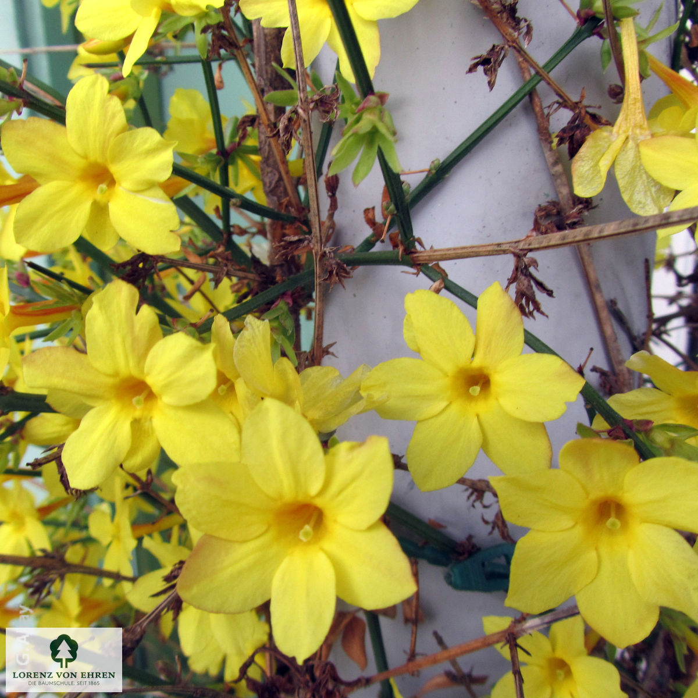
Prompt: Using depth, how far is the orange-tinged petal at (302,601) from the green stem at (217,139)?
Response: roughly 65 millimetres

Prompt: Is the orange-tinged petal at (302,601) nearer the camera than the green stem at (217,139), or is it the reverse?
Response: The orange-tinged petal, by the look of it.

Prompt: Distance, the thin twig at (467,647) to the flower center at (301,521)?
Response: It comes to 35 millimetres.

Prompt: Estimate how far from the lens the point at (415,396) is.
Response: Somewhere near 84 millimetres.

Prompt: How much farther from the viewer is the thin twig at (467,647) than the point at (261,462)?
Response: 26 millimetres behind.

